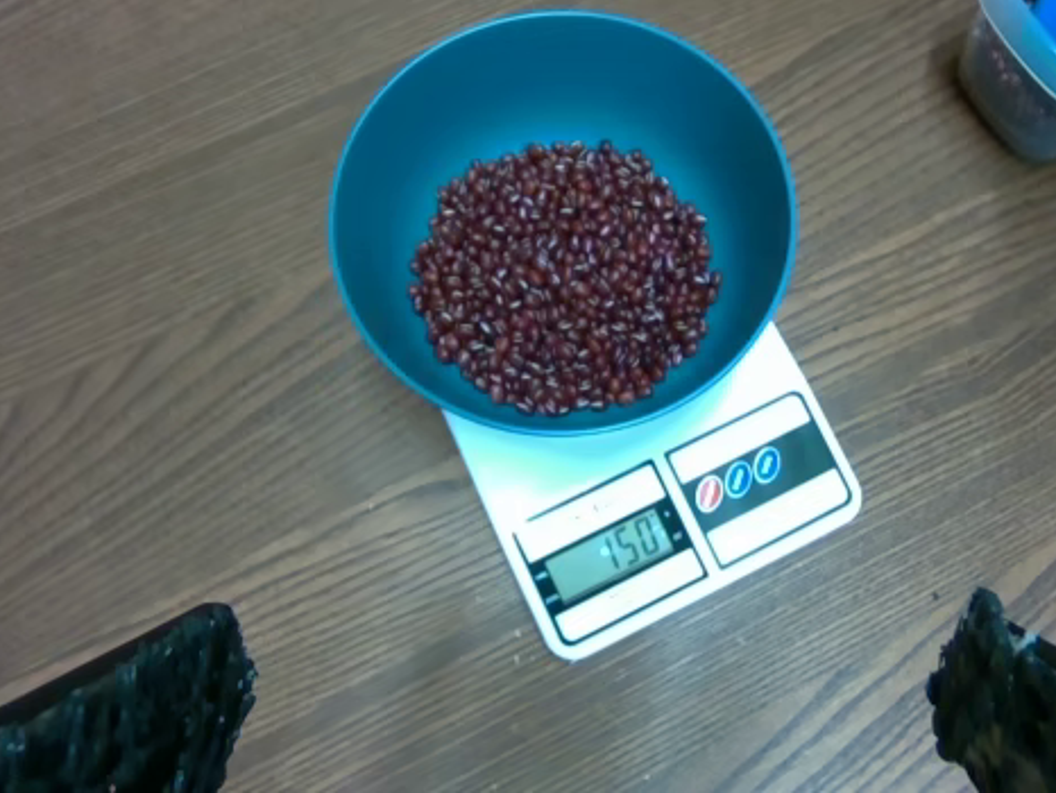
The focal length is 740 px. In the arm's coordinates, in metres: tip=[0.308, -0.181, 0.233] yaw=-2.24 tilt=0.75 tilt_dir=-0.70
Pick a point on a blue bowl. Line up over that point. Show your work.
Blue bowl: at (370, 205)
Spot straight below the gripper: (591, 622)
Offset right in the picture: about -0.088 m
Offset up in the picture: about 0.155 m
Picture right, in the arm's axes = (cos(yaw), sin(yaw)) = (cos(-2.24), sin(-2.24)) = (-0.620, -0.784)
Picture up, in the arm's axes = (-sin(yaw), cos(yaw)) = (0.784, -0.620)
Move = offset right * picture right + offset up * picture up = -0.088 * (-0.620, -0.784) + 0.155 * (0.784, -0.620) = (0.176, -0.027) m
Goal = tip + move = (0.308, -0.181) + (0.176, -0.027) = (0.484, -0.208) m
Distance to move = sqrt(0.176^2 + (-0.027)^2) = 0.178 m
Lined up already (within 0.02 m)? 0.178 >= 0.02, so no
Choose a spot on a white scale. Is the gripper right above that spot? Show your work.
White scale: at (789, 467)
Spot straight below the gripper: (591, 622)
Offset right in the picture: about 0.087 m
Offset up in the picture: about 0.065 m
Picture right, in the arm's axes = (cos(yaw), sin(yaw)) = (cos(-2.24), sin(-2.24)) = (-0.620, -0.784)
Picture up, in the arm's axes = (-sin(yaw), cos(yaw)) = (0.784, -0.620)
Move = offset right * picture right + offset up * picture up = 0.087 * (-0.620, -0.784) + 0.065 * (0.784, -0.620) = (-0.003, -0.109) m
Goal = tip + move = (0.308, -0.181) + (-0.003, -0.109) = (0.305, -0.290) m
Distance to move = sqrt((-0.003)^2 + (-0.109)^2) = 0.109 m
Lined up (within 0.02 m)? 0.109 >= 0.02, so no
